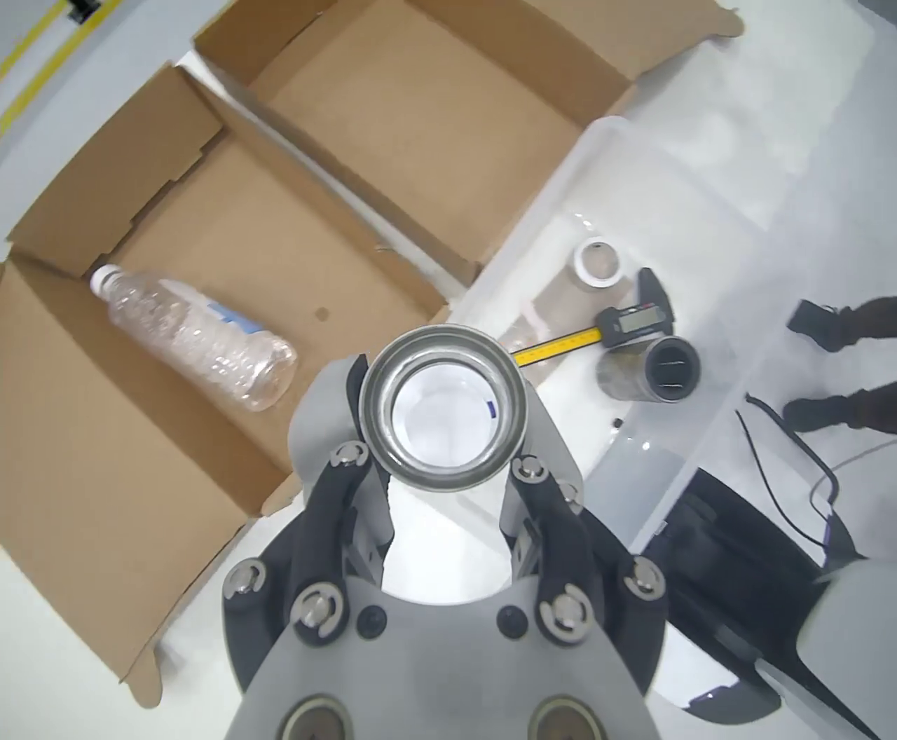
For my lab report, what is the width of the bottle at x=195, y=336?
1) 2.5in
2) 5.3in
1
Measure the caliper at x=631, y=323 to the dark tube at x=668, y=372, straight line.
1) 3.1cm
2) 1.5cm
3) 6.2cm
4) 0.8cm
3
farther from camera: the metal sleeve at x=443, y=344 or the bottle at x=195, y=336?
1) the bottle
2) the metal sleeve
1
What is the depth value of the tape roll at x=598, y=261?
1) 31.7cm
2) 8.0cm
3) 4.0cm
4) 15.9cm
1
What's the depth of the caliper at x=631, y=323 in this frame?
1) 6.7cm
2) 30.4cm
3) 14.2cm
2
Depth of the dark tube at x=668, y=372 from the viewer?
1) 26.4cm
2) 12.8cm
1
